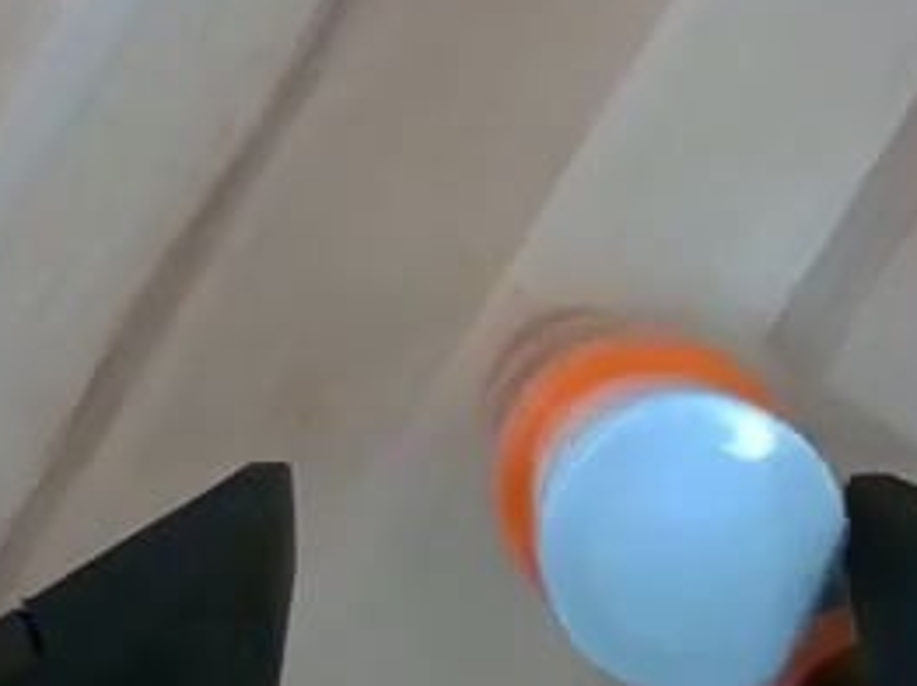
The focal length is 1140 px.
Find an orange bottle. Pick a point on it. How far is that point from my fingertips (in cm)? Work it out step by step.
Where the fingertips would meet: pixel (573, 517), depth ≈ 11.0 cm
Orange bottle: pixel (670, 537), depth ≈ 9.7 cm
Forward = object depth - fingertip depth = 9.7 - 11.0 = -1.3 cm
Right of the fingertips ≈ 0.7 cm
Down from the fingertips ≈ 0.0 cm
Straight-line distance = √(forward² + right² + down²) = √((-1.3)² + 0.7² + 0.0²) = 1.5 cm
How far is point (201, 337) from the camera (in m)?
0.20
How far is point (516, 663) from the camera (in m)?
0.20
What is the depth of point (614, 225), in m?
0.19
